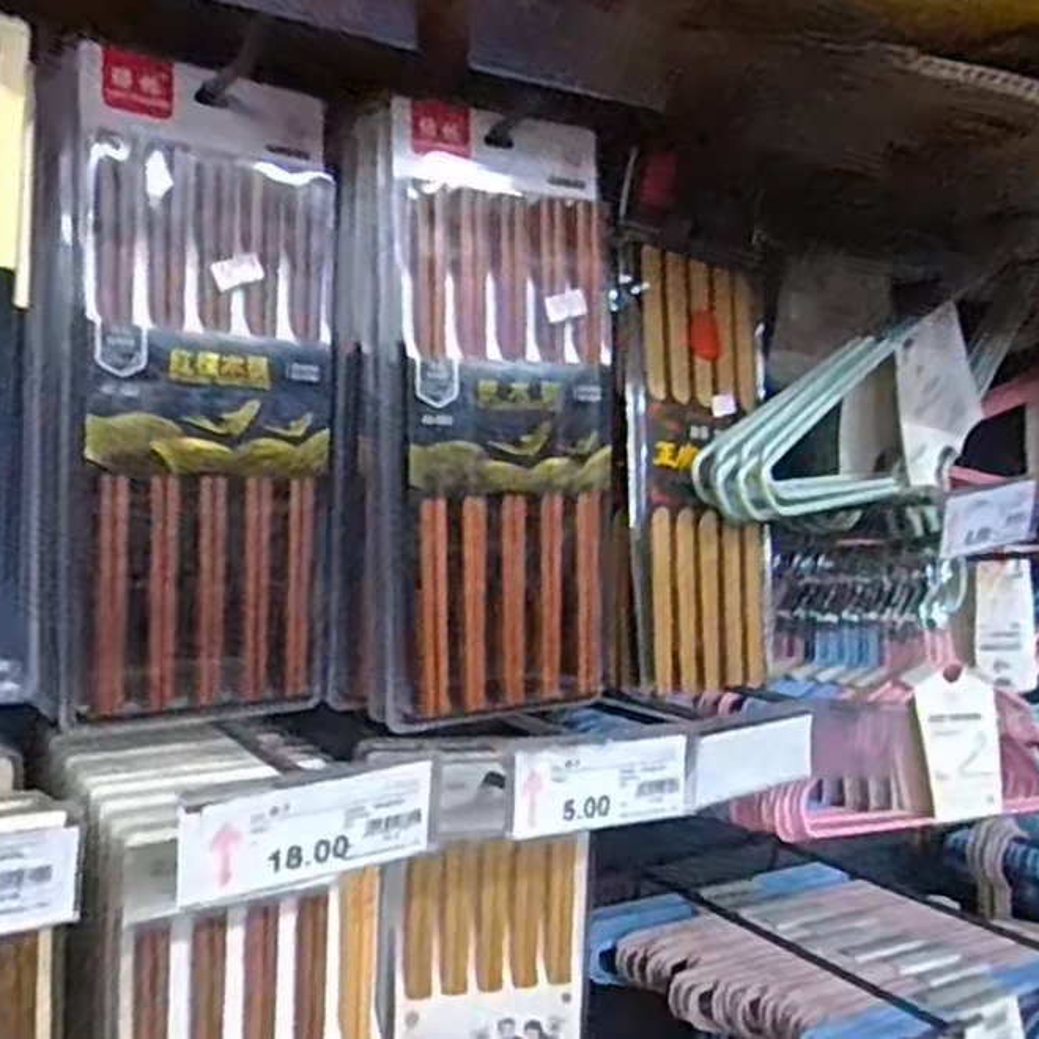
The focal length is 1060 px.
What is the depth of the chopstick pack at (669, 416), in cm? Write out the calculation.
Edge pixels: (672, 153), (686, 699)
Physical size ≈ 32.7 cm
Size in the image = √((686 - 672)² + (699 - 153)²) = 546 px
Depth = focal length · physical size / size in the image = 1060 · 32.7 / 546 = 63.5 cm
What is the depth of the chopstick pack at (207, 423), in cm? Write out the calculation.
Edge pixels: (190, 68), (190, 713)
Physical size ≈ 29.4 cm
Size in the image = 713 - 68 = 645 px
Depth = focal length · physical size / size in the image = 1060 · 29.4 / 645 = 48.3 cm
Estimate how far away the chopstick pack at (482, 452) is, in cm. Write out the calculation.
Edge pixels: (482, 109), (493, 716)
Physical size ≈ 30.2 cm
Size in the image = √((493 - 482)² + (716 - 109)²) = 607 px
Depth = focal length · physical size / size in the image = 1060 · 30.2 / 607 = 52.7 cm
